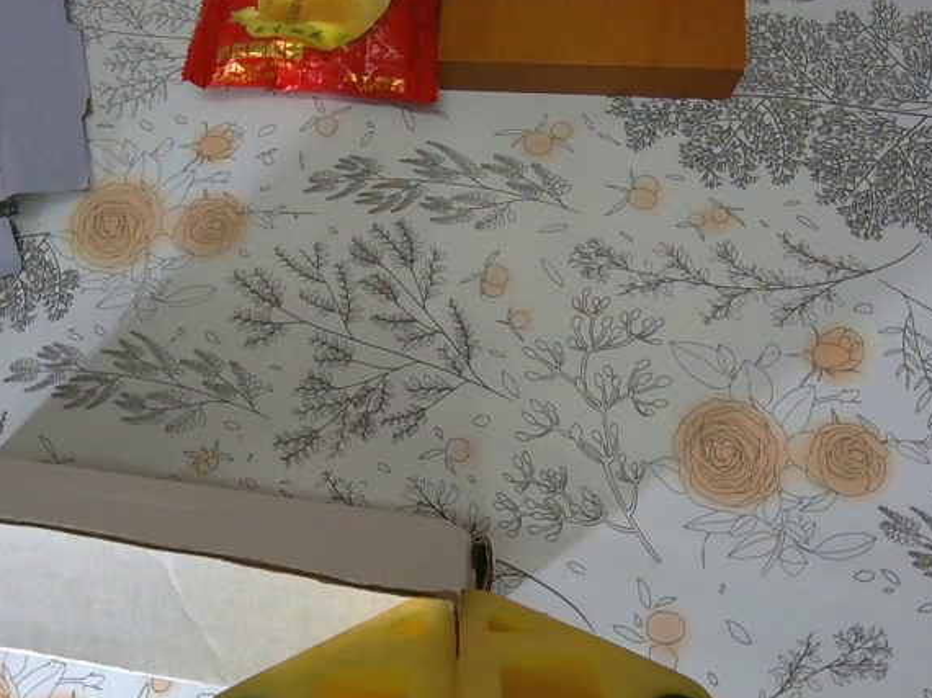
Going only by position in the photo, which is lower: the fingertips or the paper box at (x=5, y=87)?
the fingertips

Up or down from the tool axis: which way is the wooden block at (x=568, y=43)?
up

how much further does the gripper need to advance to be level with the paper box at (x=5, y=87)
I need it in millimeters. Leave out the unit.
232

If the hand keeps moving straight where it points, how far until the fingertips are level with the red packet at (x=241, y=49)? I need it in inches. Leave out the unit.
9.1

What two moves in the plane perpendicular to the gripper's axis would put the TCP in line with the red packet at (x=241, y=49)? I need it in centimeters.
left 8.6, up 8.7

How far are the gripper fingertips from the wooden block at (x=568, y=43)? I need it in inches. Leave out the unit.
9.3

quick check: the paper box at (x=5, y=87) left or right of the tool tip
left

